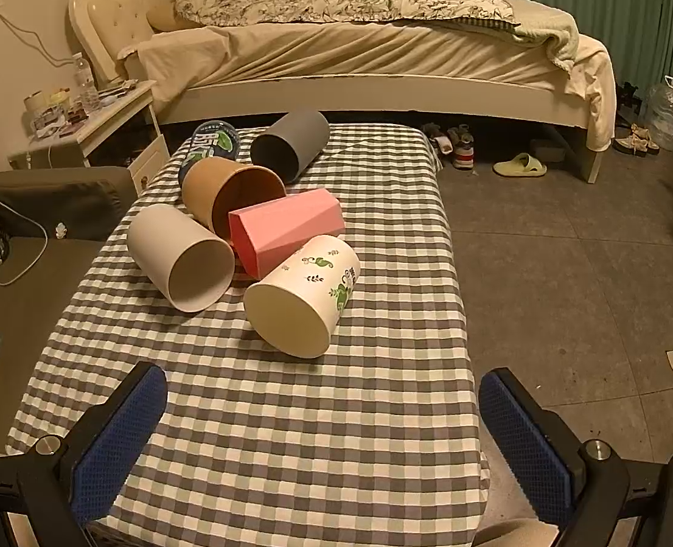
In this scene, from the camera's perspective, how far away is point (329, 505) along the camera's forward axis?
20.4 cm

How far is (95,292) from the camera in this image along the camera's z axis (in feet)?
1.116

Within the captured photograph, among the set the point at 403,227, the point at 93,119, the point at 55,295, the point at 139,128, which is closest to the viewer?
the point at 403,227

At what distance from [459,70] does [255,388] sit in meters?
1.255

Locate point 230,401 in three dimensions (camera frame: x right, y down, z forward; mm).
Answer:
(-78, 95, 260)

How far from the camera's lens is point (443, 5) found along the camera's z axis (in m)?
0.985

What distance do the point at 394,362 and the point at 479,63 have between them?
121.6 cm

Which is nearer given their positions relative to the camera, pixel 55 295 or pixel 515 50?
pixel 55 295

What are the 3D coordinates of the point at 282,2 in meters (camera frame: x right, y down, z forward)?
(-0.209, -1.076, 1.196)

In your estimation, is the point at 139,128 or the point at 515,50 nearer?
the point at 515,50

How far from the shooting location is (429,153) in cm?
50.7

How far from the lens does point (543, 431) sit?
7.4cm

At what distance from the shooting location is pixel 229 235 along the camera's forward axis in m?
0.342

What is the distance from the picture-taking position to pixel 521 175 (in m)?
1.356

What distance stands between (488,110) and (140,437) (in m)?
1.398

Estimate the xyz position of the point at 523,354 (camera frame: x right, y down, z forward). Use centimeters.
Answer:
(45.8, 20.1, 82.7)

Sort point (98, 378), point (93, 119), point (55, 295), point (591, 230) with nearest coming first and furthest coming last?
point (98, 378) < point (55, 295) < point (93, 119) < point (591, 230)

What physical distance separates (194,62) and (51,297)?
39.62 inches

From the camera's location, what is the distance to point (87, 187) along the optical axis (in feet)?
2.201

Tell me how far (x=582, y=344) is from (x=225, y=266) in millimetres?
914

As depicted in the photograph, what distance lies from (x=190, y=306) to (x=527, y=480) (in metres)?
0.298

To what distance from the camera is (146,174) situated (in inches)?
47.71

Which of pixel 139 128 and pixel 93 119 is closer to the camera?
pixel 93 119
